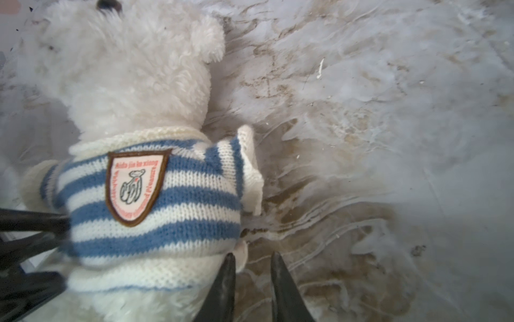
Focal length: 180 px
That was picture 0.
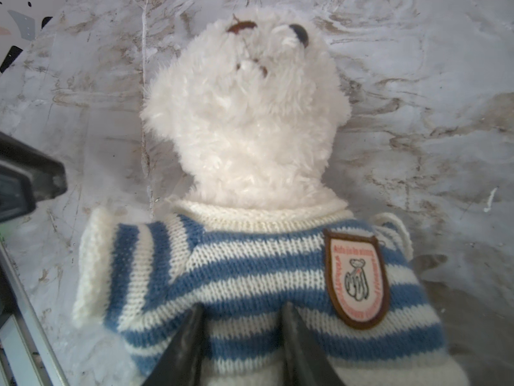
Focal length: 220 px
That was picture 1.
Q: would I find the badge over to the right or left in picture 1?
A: right
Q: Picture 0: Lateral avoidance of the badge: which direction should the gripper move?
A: right
